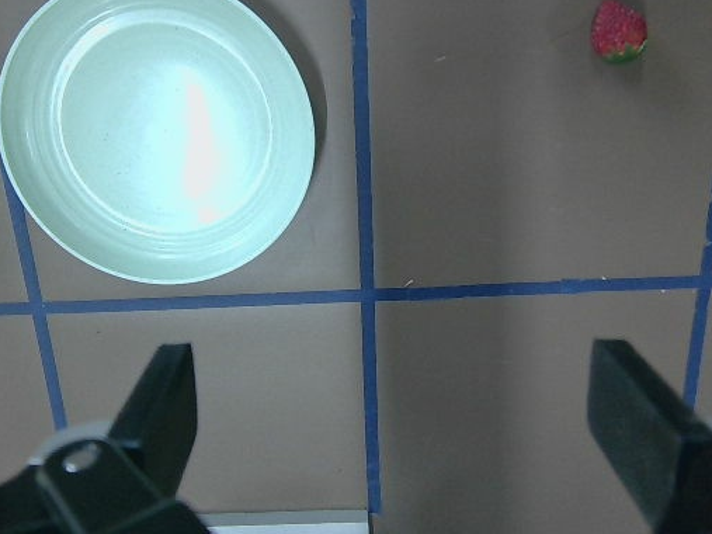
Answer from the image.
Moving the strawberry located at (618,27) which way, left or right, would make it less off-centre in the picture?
left
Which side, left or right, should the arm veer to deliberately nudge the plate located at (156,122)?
left
